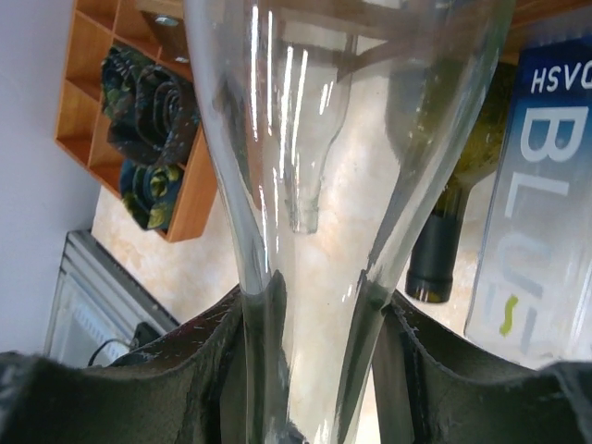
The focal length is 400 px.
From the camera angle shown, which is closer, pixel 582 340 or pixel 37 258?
pixel 582 340

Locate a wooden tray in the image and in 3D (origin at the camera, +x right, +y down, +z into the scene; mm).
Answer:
(74, 121), at (-299, -136, 564)

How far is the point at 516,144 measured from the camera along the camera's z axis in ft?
0.510

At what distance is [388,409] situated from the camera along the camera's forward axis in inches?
3.67

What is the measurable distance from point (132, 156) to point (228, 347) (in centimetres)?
38.4

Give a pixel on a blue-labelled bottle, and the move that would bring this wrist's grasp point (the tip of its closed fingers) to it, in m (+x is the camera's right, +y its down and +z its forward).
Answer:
(583, 185), offset (0.088, -0.034, -0.024)

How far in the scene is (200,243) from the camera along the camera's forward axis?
0.499 metres

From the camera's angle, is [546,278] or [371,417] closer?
[546,278]

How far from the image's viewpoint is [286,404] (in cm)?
12.1

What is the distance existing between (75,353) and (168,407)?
771mm

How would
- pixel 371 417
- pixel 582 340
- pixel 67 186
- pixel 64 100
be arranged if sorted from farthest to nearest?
pixel 67 186 > pixel 64 100 > pixel 371 417 > pixel 582 340

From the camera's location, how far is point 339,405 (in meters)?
0.121

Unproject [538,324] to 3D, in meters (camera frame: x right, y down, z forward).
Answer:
(0.090, 0.038, 0.140)

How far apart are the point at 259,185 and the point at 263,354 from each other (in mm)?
50

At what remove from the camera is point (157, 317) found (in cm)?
56.6

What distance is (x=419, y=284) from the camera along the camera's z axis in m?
0.251

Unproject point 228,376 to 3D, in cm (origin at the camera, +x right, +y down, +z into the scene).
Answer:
(-1.4, 3.2, 8.5)

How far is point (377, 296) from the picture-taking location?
11.6 cm

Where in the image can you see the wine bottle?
(305, 139)

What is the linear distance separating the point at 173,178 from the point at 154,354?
37.4 centimetres
